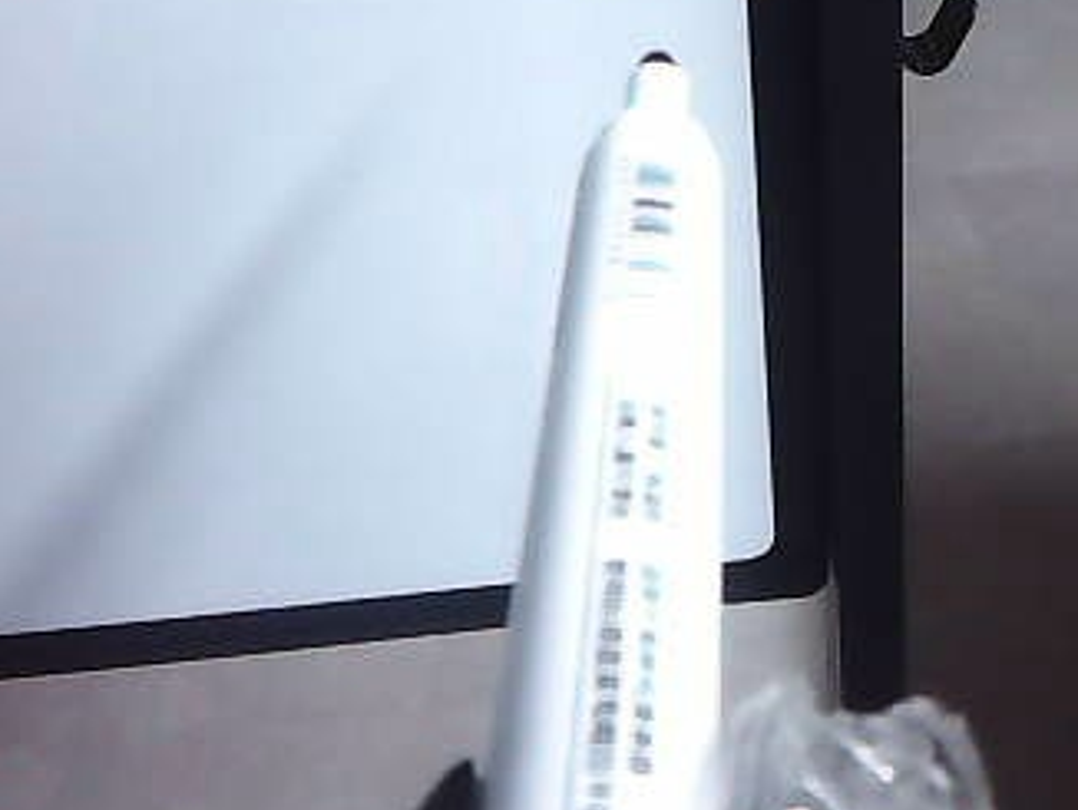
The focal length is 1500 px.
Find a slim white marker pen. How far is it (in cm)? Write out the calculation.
Position in the image: (626, 583)
Edge pixels: (527, 529), (721, 545)
Apparent size = √((721 − 527)² + (545 − 529)²) = 195 px
Real size ≈ 1.4 cm
Depth = focal length × real size ÷ apparent size = 1500 × 1.4 ÷ 195 = 10.8 cm
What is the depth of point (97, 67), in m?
0.38
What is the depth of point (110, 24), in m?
0.38
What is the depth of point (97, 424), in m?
0.43
